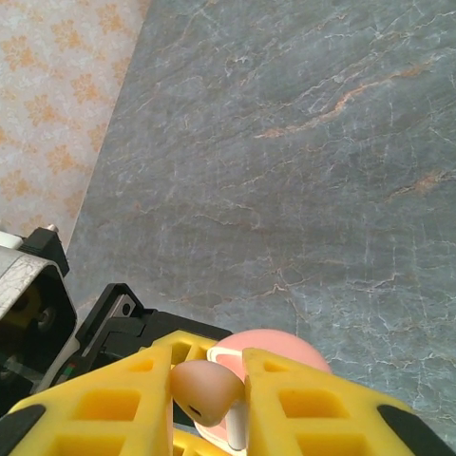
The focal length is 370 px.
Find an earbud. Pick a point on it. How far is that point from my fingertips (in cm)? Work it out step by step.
Where the fingertips would meet: at (211, 364), depth ≈ 9.3 cm
Earbud: at (207, 389), depth ≈ 8.7 cm
Ahead = object depth - fingertip depth = 8.7 - 9.3 = -0.6 cm
Right of the fingertips ≈ -0.1 cm
Down from the fingertips ≈ 0.3 cm
Distance = √(ahead² + right² + down²) = √((-0.6)² + (-0.1)² + 0.3²) = 0.7 cm
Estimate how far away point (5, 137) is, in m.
0.638
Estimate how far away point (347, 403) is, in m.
0.064
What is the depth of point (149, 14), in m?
0.661
